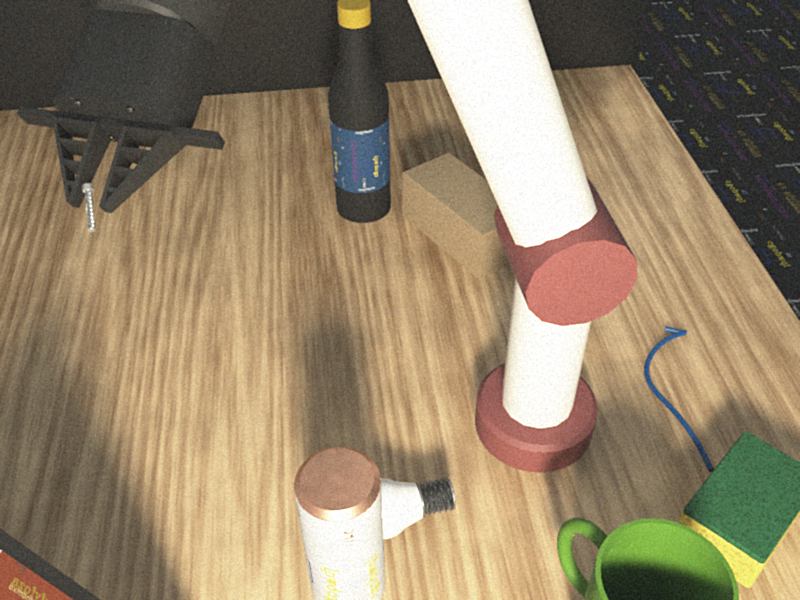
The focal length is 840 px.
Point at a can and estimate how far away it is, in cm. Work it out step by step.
Location: (342, 524)
Endpoints: (300, 525), (382, 522)
Apparent span = sqrt((382 - 300)**2 + (525 - 522)**2) = 82 px
Actual span ~ 5.1 cm
Distance = focal length * actual span / apparent span = 840 * 5.1 / 82 = 52.2 cm
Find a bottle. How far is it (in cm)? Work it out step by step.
Location: (359, 121)
Endpoints: (329, 112), (388, 110)
Apparent span = sqrt((388 - 329)**2 + (112 - 110)**2) = 59 px
Actual span ~ 5.8 cm
Distance = focal length * actual span / apparent span = 840 * 5.8 / 59 = 82.6 cm
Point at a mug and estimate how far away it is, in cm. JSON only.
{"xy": [648, 562], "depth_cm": 54.5}
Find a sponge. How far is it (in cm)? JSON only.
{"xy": [747, 505], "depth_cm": 60.0}
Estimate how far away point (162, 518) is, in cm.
64.2
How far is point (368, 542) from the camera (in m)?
0.523
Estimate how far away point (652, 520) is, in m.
0.514
